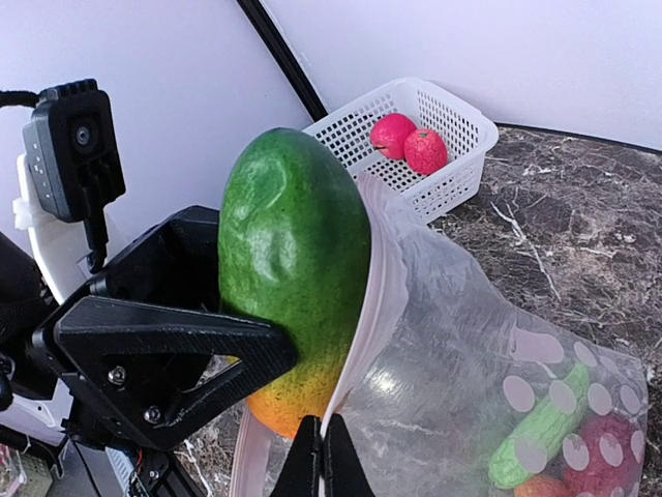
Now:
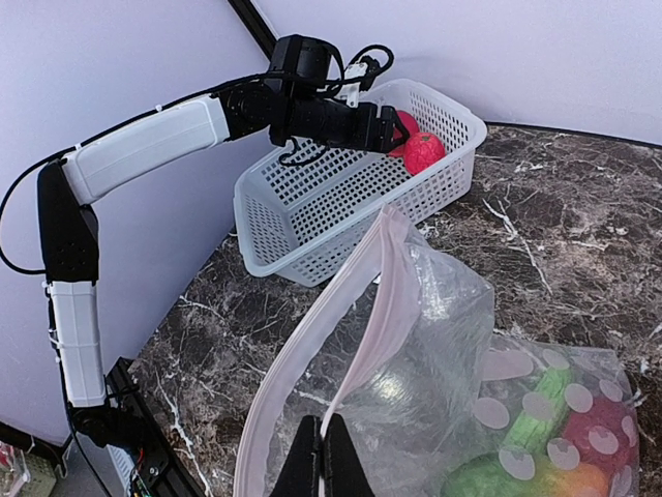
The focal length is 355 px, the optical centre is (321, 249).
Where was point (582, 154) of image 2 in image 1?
[590, 159]
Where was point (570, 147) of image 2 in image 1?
[578, 151]
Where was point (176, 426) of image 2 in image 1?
hidden
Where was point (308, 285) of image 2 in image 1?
hidden
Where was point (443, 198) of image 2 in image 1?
[451, 200]
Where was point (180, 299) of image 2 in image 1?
hidden
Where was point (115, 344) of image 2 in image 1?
hidden
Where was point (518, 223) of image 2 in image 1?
[527, 227]
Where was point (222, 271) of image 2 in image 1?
hidden
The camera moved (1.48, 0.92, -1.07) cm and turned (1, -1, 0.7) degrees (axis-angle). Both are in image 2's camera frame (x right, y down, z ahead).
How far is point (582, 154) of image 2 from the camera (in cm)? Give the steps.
Match in image 1: (590, 159)
Lens distortion: too large to triangulate
Estimated depth: about 40.0 cm
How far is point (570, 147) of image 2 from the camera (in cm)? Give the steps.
Match in image 1: (578, 151)
Lens distortion: too large to triangulate
Estimated depth: about 41.8 cm
